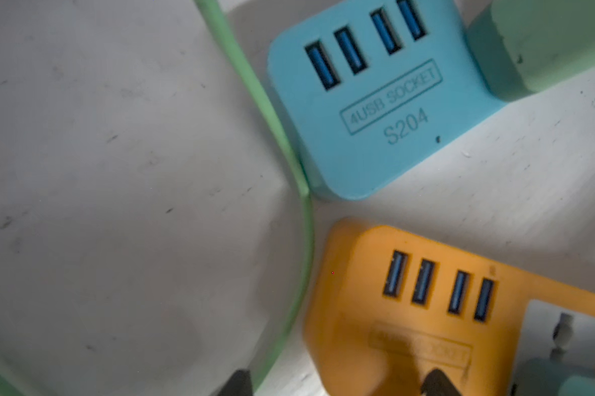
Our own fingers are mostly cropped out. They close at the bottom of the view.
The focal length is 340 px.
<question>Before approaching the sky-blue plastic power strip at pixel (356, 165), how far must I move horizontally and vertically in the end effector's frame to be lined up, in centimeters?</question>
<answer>Move 0.6 centimeters to the right and 5.1 centimeters up.</answer>
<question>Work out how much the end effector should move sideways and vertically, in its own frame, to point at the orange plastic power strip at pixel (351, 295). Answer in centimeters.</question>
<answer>To line the gripper up with the orange plastic power strip at pixel (351, 295) in its own frame, it should move 0.4 centimeters to the right and 2.1 centimeters up.</answer>
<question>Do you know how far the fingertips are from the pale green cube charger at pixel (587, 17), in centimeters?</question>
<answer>Close to 10.4 centimeters.</answer>
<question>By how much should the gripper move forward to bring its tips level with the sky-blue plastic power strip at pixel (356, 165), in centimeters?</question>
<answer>Approx. 2.7 centimeters.</answer>
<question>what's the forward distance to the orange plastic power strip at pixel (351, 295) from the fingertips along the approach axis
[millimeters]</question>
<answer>11 millimeters ahead.</answer>
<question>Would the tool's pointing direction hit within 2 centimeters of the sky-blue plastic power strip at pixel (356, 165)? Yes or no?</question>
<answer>No</answer>
